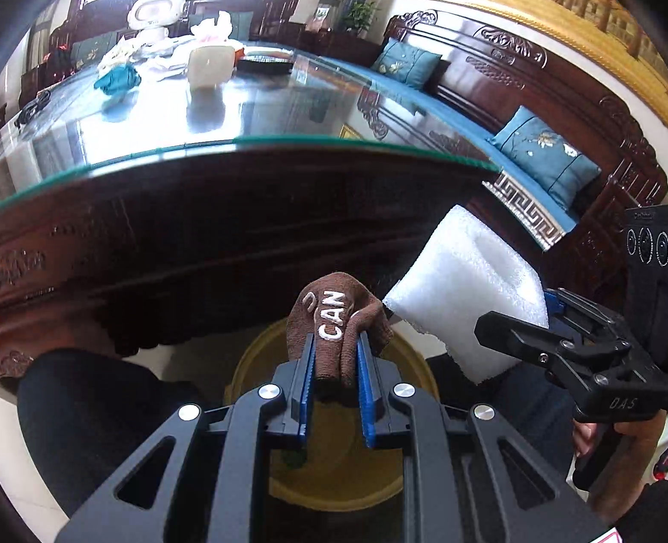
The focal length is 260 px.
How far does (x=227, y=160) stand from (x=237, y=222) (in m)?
0.074

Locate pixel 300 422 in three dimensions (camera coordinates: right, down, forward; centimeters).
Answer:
(-1.0, 4.4, 6.8)

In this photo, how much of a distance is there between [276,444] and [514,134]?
4.370ft

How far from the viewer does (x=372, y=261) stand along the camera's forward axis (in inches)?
14.94

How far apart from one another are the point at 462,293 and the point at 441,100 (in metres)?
1.714

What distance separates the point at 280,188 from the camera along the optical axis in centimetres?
21.4

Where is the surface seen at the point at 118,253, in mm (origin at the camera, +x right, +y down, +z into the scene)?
(-198, -17, 182)

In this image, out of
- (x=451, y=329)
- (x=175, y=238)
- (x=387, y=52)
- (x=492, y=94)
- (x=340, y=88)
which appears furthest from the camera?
(x=387, y=52)

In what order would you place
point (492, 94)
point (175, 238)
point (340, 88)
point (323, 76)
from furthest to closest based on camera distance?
point (492, 94) → point (323, 76) → point (340, 88) → point (175, 238)

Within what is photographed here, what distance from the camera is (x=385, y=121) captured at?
0.276m

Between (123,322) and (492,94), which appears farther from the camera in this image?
(492,94)

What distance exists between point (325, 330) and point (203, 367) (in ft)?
1.727

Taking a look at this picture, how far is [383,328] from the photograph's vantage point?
0.429 feet

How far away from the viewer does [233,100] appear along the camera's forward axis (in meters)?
0.210

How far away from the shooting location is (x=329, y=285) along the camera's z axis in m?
0.135

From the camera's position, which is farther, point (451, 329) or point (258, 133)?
point (258, 133)

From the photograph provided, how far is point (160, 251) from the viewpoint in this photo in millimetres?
207

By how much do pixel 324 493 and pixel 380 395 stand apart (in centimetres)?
28.8

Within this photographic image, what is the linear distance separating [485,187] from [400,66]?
124.6 cm

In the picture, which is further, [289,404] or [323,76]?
[323,76]

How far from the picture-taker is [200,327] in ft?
0.974

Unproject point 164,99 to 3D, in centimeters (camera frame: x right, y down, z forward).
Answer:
(-17.7, -18.0, 18.8)

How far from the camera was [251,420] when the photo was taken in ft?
0.206
